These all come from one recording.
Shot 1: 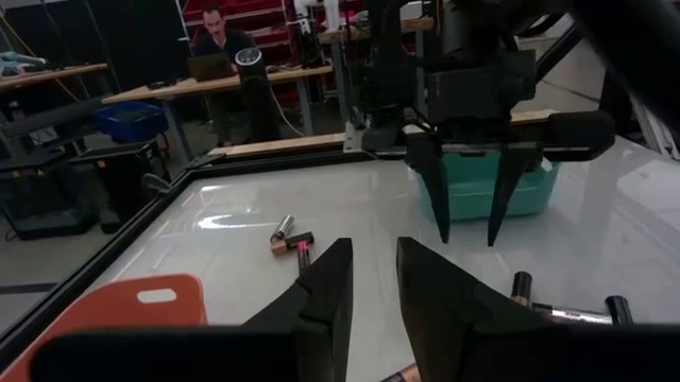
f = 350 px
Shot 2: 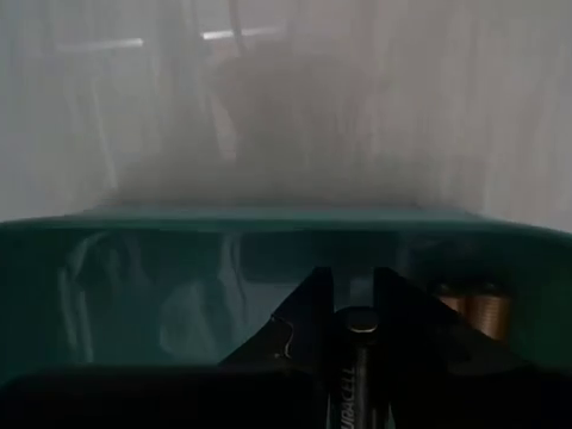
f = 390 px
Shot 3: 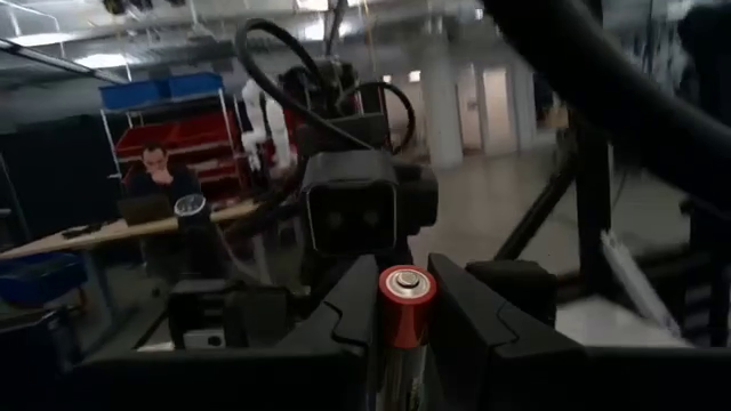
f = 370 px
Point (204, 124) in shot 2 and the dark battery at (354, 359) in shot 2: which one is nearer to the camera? The dark battery at (354, 359) in shot 2
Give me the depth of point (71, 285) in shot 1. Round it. 0.4 meters
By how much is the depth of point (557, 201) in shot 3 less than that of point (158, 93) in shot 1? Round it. 2.2 meters
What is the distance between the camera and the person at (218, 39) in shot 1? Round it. 3.1 meters
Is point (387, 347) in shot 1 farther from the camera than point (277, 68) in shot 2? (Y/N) Y
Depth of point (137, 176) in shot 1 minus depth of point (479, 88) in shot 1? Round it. 2.0 meters
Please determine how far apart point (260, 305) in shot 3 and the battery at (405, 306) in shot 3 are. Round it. 0.1 meters
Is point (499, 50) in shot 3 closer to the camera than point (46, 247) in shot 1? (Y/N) N
